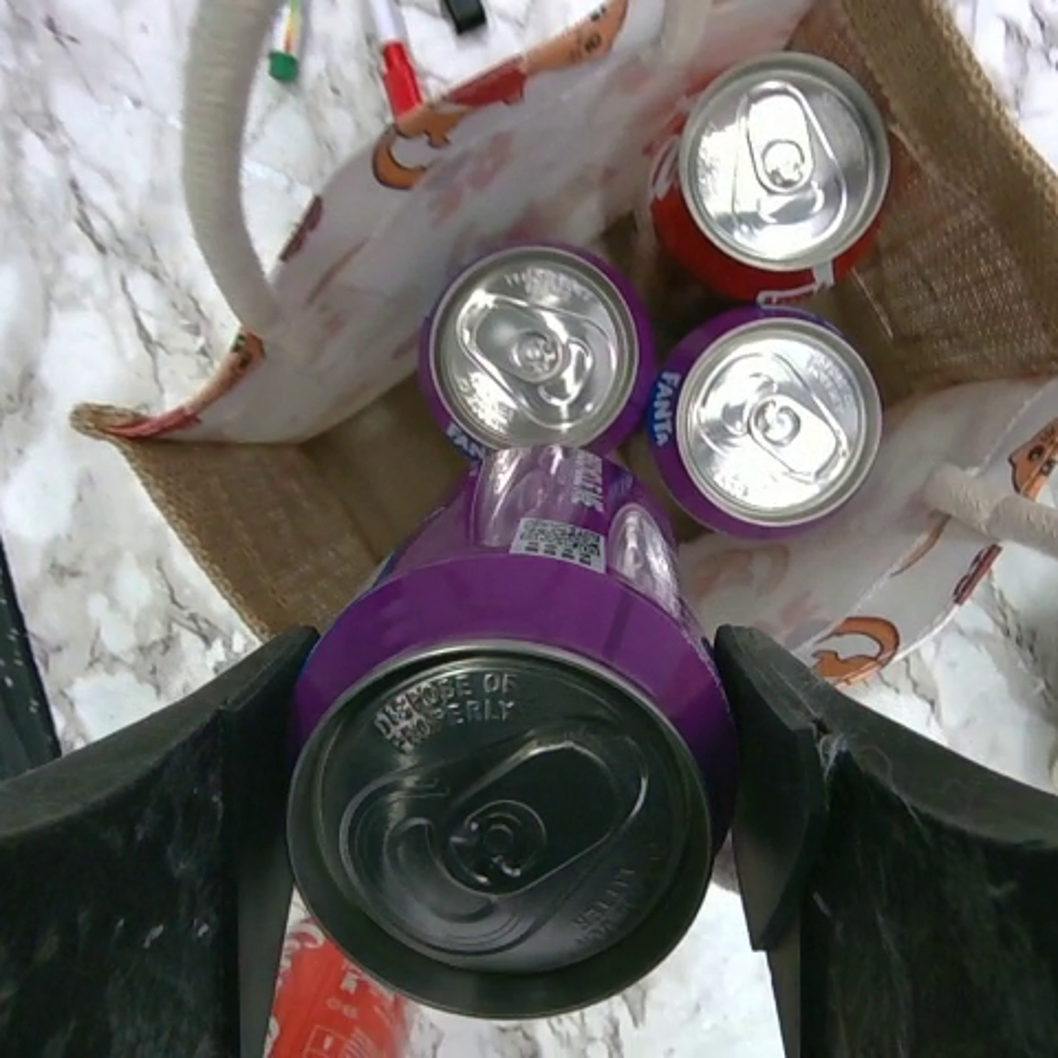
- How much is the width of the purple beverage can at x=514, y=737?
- 5.8 centimetres
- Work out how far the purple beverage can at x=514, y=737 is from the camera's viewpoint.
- 10.6 centimetres
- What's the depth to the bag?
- 22.3 centimetres
